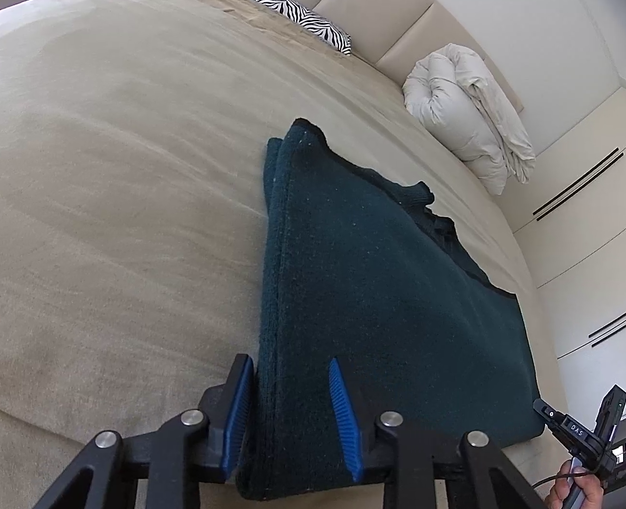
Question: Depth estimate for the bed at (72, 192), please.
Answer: 93 millimetres

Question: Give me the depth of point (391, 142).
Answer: 485 millimetres

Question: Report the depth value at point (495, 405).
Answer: 220 millimetres

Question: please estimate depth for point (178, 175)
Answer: 140 millimetres

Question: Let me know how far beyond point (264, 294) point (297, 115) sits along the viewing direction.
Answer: 153 millimetres

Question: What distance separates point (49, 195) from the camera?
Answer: 85 millimetres

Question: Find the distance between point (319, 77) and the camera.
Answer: 471 millimetres

